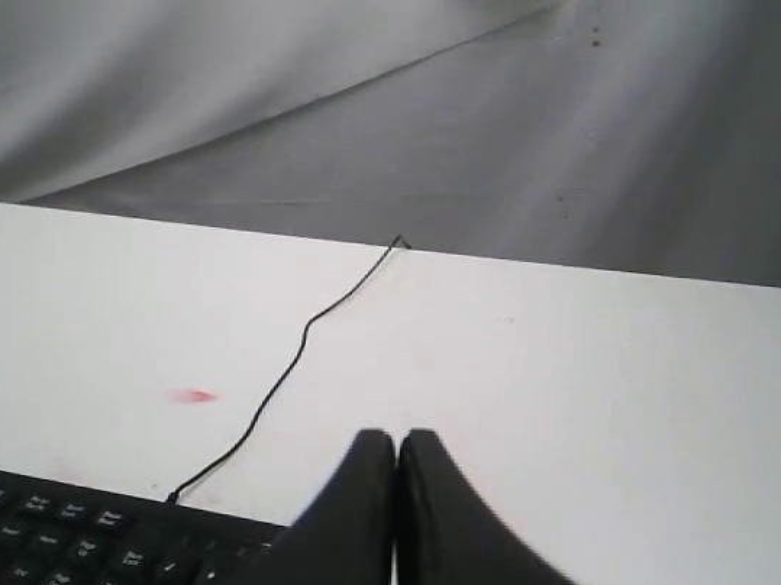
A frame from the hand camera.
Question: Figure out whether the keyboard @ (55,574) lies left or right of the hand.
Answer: The keyboard @ (55,574)? left.

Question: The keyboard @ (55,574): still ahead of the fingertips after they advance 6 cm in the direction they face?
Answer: yes

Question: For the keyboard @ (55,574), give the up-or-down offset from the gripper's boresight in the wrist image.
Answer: That's 13.5 cm down, gripper frame.

